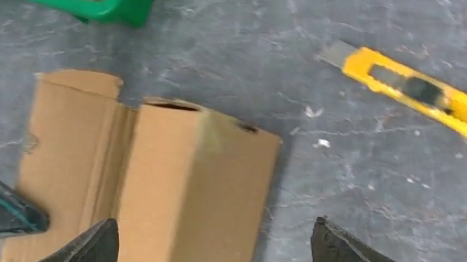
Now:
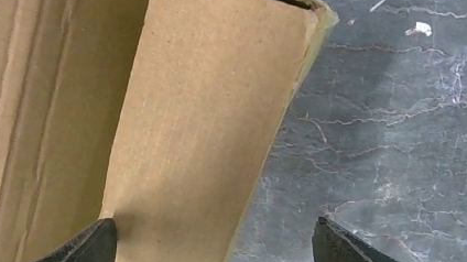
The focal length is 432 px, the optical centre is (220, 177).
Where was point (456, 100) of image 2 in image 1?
[351, 186]
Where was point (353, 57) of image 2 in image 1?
[283, 163]
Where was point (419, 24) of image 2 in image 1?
[321, 140]
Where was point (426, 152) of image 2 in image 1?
[338, 221]
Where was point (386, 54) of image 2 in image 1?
[303, 160]
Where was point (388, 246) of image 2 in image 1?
out of view
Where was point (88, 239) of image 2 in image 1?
on the gripper
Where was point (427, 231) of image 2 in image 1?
out of view
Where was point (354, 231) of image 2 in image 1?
out of view
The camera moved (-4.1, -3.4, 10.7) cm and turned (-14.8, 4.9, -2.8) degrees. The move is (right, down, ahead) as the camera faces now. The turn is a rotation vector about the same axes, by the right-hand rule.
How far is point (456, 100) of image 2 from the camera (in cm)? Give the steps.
In image 1: (351, 186)
Lens distortion: small
Corrected for the turn = (351, 186) rotated by (14.8, -4.9, 2.8) degrees = (316, 79)
Parallax in x = 316 - 456 = -140 px
Pixels from centre = 316 - 220 = 96 px
Depth = (focal length · move right - pixels from centre · move ahead) / parallax = (432 · (-4.1) - 96 · 10.7) / (-140) = (-1771.2 - 1027.2) / (-140) = -2798.4 / (-140) = 20.0 cm
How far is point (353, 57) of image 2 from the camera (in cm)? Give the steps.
In image 1: (283, 163)
Lens distortion: small
Corrected for the turn = (283, 163) rotated by (14.8, -4.9, 2.8) degrees = (251, 51)
Parallax in x = 251 - 353 = -102 px
Pixels from centre = 251 - 220 = 31 px
Depth = (focal length · move right - pixels from centre · move ahead) / parallax = (432 · (-4.1) - 31 · 10.7) / (-102) = (-1771.2 - 331.7) / (-102) = -2102.9 / (-102) = 20.6 cm
